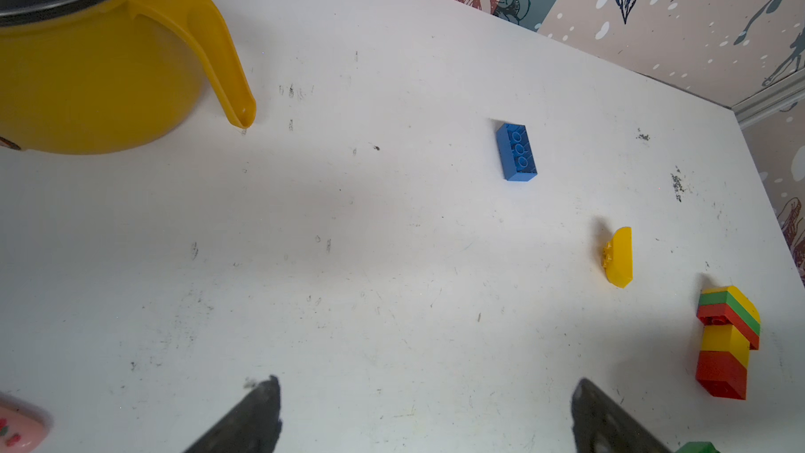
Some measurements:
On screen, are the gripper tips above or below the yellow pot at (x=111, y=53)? below
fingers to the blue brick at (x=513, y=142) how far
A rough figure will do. 0.32 m
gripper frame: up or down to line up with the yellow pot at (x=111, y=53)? up
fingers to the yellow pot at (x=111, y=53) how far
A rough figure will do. 0.23 m
